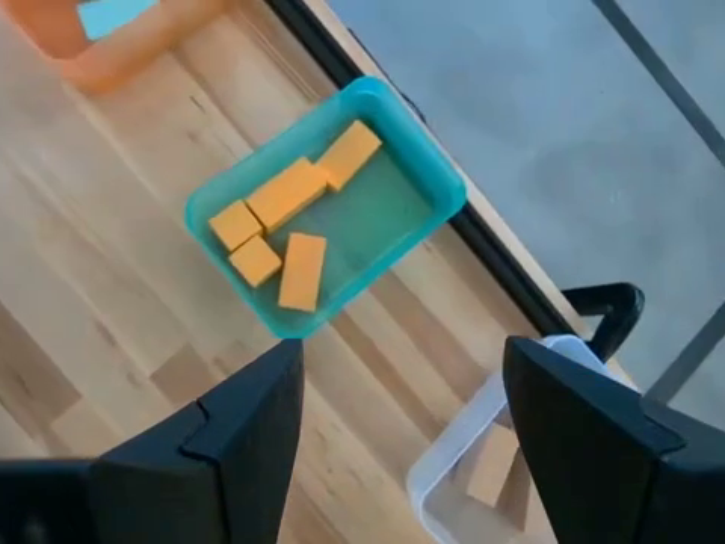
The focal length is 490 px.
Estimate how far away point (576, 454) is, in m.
0.076
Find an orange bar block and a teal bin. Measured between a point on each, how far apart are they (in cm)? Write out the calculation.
Orange bar block: at (278, 201), depth ≈ 38.8 cm
Teal bin: at (375, 218), depth ≈ 43.3 cm
Difference in the image plane ≈ 7.8 cm
Depth difference = 43.3 - 38.8 = 4.5 cm
Total distance = √(difference in the image plane² + depth difference²) = √(7.8² + 4.5²) = 9.0 cm
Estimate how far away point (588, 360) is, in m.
0.393
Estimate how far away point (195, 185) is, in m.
0.406
